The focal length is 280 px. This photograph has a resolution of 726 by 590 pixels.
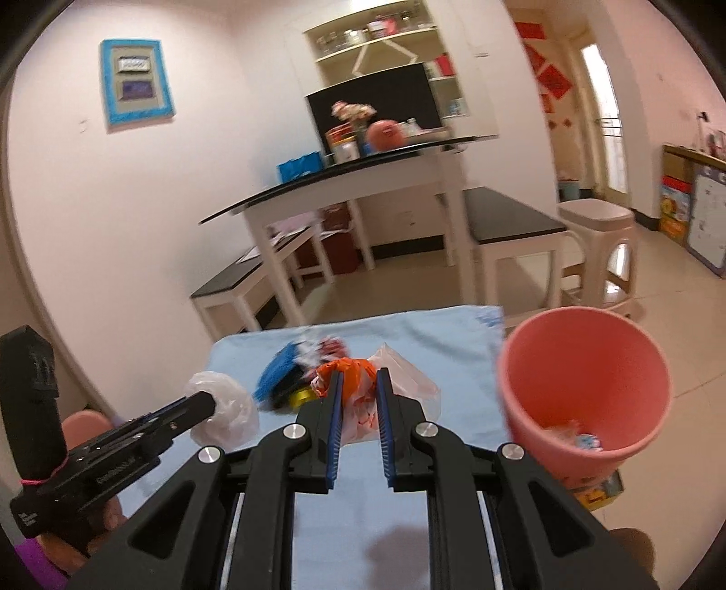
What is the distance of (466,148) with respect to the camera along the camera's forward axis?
148.9cm

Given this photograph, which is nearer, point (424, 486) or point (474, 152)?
point (424, 486)

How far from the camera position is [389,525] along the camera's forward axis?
0.188m

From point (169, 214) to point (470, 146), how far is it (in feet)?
5.777

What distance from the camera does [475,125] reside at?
1.391 m

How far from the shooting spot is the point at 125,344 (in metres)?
0.810

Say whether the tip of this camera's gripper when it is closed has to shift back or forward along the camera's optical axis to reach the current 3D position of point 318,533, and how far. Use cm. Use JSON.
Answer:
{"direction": "forward", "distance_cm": 6.4}

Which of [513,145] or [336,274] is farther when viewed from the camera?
[336,274]

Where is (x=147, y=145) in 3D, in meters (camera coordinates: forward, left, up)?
(0.845, 0.999, 0.760)

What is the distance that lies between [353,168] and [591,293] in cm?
88.1

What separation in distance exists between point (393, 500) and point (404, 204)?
1.867 meters

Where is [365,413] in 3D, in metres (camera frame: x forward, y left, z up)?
(0.124, -0.002, -0.049)

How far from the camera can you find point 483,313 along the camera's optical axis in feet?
1.270

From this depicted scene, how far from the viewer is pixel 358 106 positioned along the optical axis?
1165 millimetres

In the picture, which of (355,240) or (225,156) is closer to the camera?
(225,156)

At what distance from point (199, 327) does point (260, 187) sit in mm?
1055

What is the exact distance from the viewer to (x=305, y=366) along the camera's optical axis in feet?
1.149

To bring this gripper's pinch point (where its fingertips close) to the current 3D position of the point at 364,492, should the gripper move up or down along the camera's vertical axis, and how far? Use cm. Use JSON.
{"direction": "down", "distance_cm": 13.9}

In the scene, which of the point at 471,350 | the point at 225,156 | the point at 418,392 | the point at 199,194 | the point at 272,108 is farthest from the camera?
the point at 272,108

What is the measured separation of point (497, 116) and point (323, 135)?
3.650 ft

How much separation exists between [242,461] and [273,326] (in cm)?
167.6

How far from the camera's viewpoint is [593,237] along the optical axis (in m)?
0.653

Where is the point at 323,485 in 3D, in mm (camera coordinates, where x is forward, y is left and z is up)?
(65, 10, -48)

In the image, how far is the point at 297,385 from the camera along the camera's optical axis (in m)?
0.339

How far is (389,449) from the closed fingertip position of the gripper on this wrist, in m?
0.054

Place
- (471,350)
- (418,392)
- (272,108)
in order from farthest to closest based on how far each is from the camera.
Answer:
(272,108)
(471,350)
(418,392)

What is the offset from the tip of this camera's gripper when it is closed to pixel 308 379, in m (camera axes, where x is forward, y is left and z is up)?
(0.209, 0.067, -0.052)
